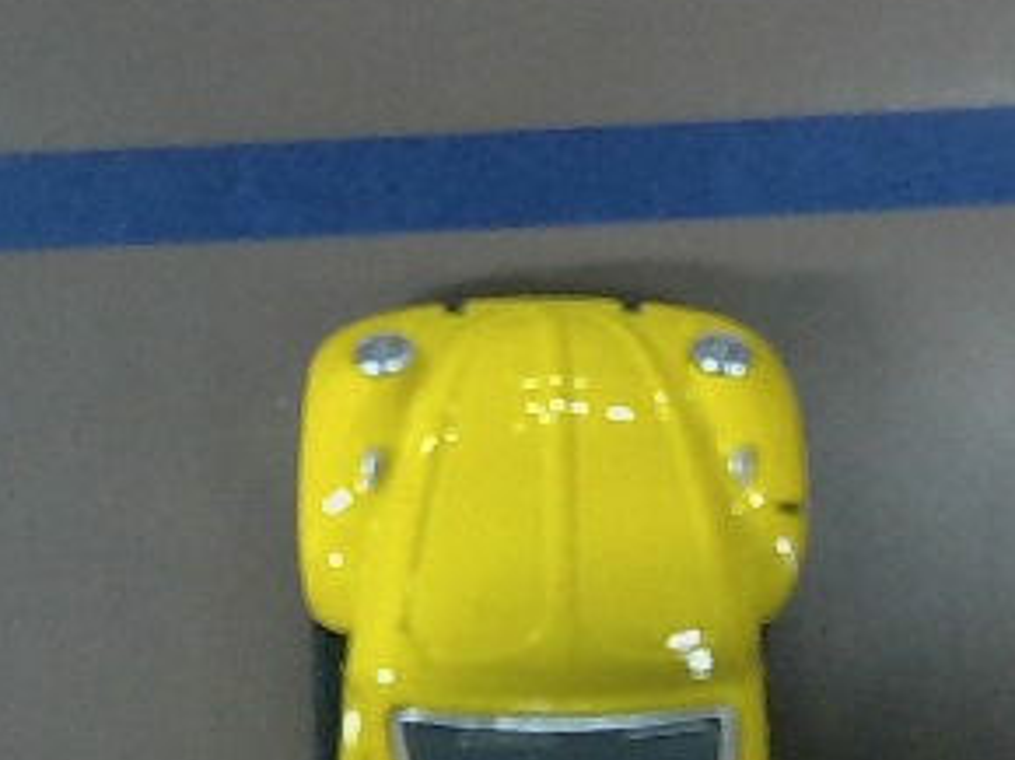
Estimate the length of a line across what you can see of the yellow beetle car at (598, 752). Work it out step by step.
Real span ~ 3.9 cm
Opposite edges: (337, 752), (768, 752)
Span in pixels = 768 - 337 = 431 px
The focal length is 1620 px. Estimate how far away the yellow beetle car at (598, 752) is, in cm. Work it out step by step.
Distance from the camera = focal length * real span / span in pixels = 1620 * 3.9 / 431 = 14.7 cm
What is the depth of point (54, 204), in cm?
16.8
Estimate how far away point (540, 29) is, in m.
0.17
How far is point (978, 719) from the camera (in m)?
0.17
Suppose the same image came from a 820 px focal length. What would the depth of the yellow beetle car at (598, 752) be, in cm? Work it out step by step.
Distance from the camera = focal length * real span / span in pixels = 820 * 3.9 / 431 = 7.4 cm
